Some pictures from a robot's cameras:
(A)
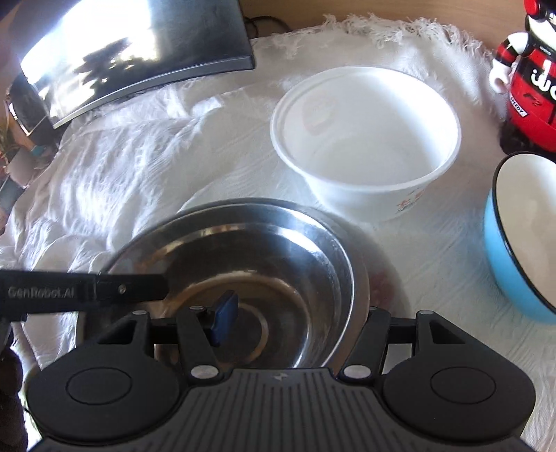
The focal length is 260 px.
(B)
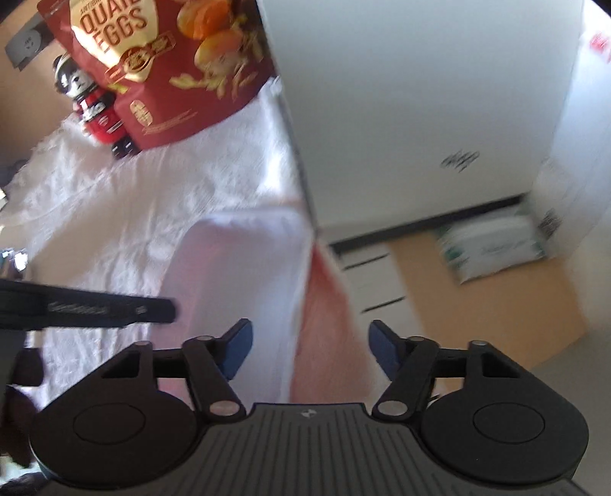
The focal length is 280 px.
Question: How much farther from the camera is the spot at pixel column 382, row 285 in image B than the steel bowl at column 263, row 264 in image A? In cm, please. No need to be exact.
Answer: 6

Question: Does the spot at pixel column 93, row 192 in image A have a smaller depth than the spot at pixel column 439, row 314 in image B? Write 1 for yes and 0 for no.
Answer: 0

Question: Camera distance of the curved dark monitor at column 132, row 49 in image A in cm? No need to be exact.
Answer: 26

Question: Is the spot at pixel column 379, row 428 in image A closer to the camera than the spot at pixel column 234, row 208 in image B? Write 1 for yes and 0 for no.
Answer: 1

